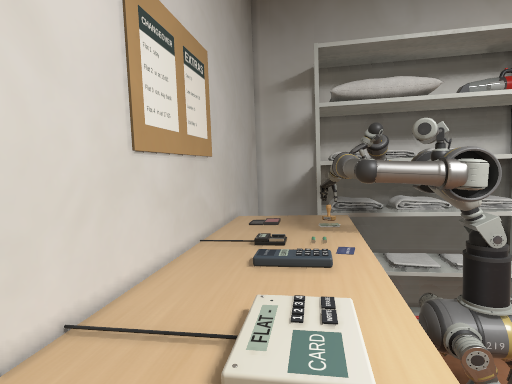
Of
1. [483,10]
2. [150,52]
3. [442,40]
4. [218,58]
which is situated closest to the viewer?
[150,52]

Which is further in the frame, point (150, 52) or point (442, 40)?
point (442, 40)

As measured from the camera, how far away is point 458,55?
2119 millimetres

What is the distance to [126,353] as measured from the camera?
0.489 m

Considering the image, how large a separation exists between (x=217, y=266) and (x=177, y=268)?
0.113m

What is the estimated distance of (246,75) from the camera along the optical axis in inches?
84.43

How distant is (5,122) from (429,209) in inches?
80.67

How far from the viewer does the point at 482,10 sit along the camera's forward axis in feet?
6.850

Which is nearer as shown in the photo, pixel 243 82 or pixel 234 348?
pixel 234 348

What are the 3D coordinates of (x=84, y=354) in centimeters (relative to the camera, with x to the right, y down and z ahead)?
(-26.5, 25.1, 49.0)

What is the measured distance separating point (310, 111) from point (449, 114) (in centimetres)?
94.2

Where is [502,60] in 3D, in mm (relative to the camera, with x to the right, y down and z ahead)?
(1625, -867, 2091)

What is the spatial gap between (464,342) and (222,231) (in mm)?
1008

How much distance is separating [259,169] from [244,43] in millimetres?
887

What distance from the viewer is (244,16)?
6.962 feet

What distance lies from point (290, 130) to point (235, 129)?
689mm

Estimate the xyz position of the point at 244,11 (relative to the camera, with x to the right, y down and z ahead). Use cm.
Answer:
(-7.7, -121.0, 212.5)

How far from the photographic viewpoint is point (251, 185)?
87.86 inches

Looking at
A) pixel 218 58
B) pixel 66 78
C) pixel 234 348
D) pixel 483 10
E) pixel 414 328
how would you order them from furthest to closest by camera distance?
1. pixel 483 10
2. pixel 218 58
3. pixel 66 78
4. pixel 414 328
5. pixel 234 348

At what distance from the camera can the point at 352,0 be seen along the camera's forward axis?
2.225 meters

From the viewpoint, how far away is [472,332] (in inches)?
46.95

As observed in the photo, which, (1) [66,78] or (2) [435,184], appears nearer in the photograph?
(1) [66,78]

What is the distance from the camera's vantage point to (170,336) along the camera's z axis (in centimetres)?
53.4
